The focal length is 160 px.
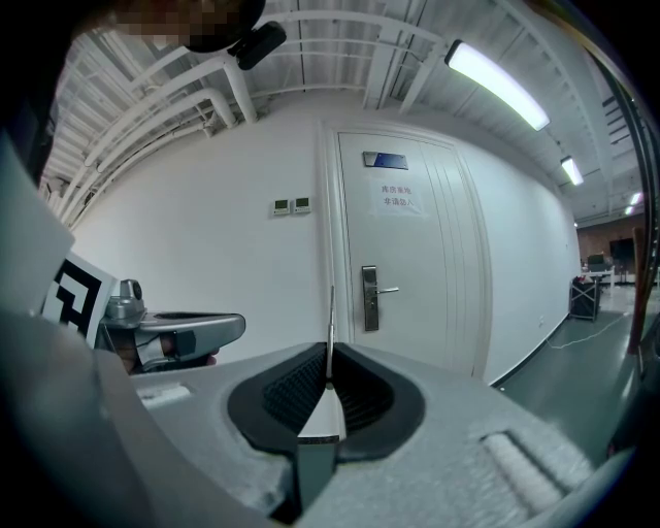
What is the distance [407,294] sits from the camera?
76.1cm

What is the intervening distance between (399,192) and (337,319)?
756 mm

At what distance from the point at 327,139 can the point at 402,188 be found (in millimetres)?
528

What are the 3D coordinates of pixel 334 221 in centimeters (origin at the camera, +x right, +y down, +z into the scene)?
(1.1, -21.4, 75.4)

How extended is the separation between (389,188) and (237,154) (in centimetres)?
94.2

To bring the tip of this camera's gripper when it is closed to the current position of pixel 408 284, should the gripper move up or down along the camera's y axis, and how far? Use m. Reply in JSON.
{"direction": "down", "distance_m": 0.050}

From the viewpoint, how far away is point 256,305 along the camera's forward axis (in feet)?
2.38

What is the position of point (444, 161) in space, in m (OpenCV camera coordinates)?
(0.772, -0.707, 0.818)

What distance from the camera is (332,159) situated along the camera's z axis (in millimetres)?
775

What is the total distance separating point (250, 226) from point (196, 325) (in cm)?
75.6

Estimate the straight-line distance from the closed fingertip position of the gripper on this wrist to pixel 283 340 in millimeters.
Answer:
736

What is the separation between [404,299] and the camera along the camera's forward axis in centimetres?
75.9

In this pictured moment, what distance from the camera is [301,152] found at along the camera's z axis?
0.78 metres

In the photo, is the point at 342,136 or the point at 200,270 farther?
the point at 342,136

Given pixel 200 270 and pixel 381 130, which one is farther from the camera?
pixel 381 130

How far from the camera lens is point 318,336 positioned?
72.8 centimetres

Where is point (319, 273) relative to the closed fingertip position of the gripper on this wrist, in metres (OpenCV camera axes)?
(-0.056, -0.008, 0.638)

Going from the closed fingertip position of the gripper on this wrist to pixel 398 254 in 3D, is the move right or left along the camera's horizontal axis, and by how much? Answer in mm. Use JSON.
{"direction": "right", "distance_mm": 349}

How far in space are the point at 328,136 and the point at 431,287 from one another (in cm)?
105.8

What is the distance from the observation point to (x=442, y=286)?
0.77 meters

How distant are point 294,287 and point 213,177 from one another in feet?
2.76

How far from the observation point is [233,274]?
72.8cm

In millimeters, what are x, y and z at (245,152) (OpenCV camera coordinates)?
(-532, -693, 768)

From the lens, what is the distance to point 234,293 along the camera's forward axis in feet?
2.37
